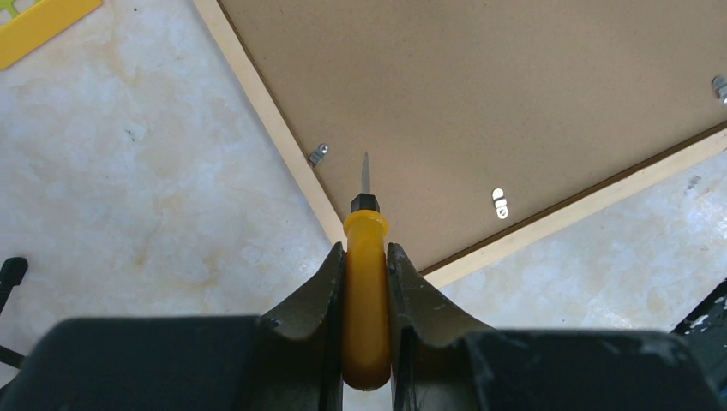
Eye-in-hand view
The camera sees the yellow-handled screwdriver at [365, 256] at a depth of 5.2 inches.
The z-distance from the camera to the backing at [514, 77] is 10.3 inches.
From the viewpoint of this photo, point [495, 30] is 10.0 inches away.
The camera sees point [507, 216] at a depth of 11.1 inches.
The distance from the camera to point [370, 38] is 10.2 inches.
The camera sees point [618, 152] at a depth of 10.7 inches.
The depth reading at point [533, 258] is 11.7 inches.
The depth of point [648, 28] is 9.9 inches.
